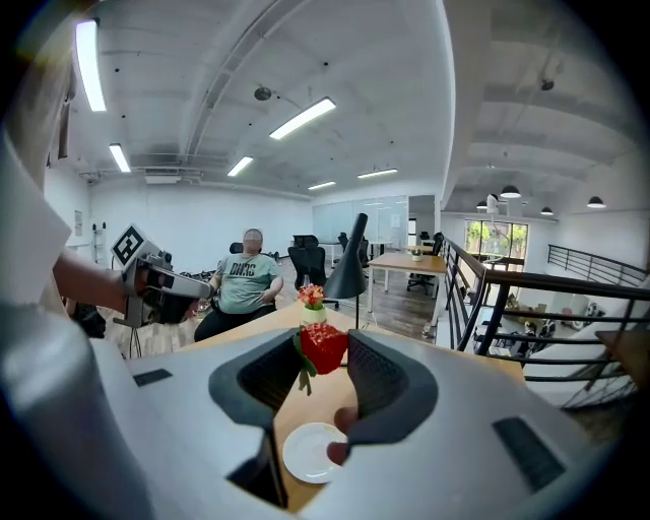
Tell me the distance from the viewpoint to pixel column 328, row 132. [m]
3.16

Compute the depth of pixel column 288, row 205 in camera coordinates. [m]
6.48

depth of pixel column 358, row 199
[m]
5.48

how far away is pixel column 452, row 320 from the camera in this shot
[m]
1.31

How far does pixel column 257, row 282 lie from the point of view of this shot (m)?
1.27

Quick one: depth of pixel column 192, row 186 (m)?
3.68

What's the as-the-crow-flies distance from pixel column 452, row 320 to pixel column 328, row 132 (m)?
4.38

